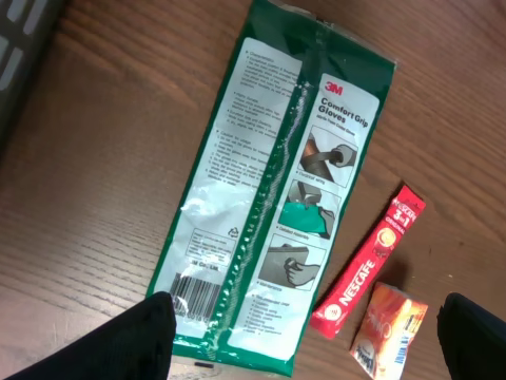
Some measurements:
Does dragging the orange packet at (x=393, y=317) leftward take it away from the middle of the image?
No

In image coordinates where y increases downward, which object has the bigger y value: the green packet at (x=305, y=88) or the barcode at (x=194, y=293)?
The barcode

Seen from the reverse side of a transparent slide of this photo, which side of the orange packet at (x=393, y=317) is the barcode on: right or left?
Right

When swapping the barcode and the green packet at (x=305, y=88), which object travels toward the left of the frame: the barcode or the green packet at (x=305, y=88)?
The green packet

